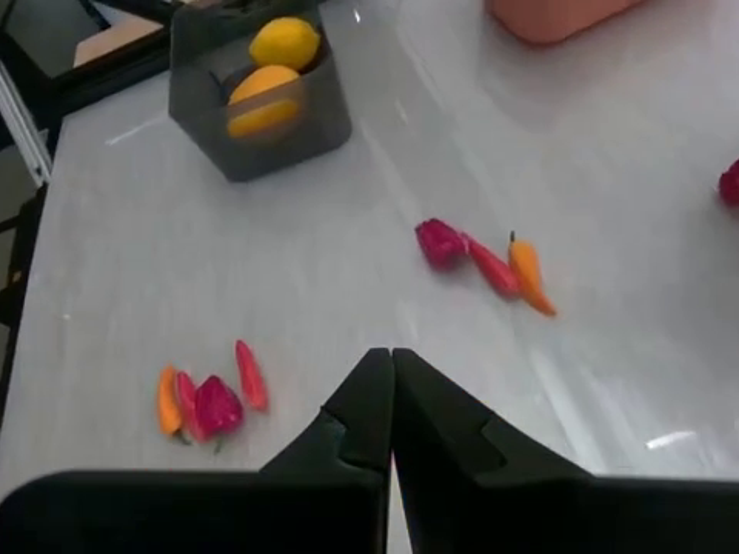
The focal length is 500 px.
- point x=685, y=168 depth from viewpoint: 33.7 cm
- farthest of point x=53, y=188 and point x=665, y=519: point x=53, y=188
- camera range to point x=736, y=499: 3.7 cm
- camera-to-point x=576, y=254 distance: 32.4 cm
